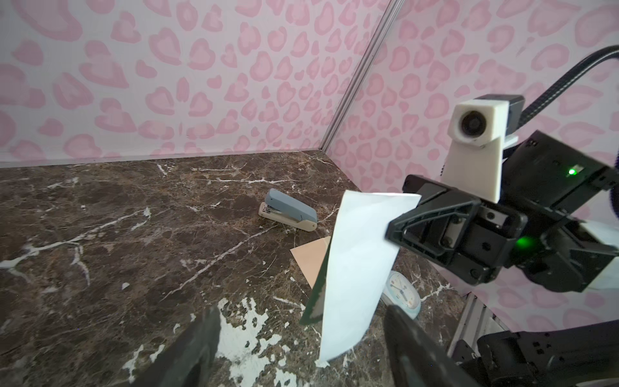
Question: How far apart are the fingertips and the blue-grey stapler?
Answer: 44.9 centimetres.

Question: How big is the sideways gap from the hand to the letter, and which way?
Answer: Right by 4.6 centimetres.

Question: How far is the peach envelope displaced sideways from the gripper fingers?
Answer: Right by 2.9 centimetres.

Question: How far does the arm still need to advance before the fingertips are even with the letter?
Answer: 6.6 centimetres.

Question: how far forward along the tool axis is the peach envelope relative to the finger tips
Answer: 33.5 centimetres.

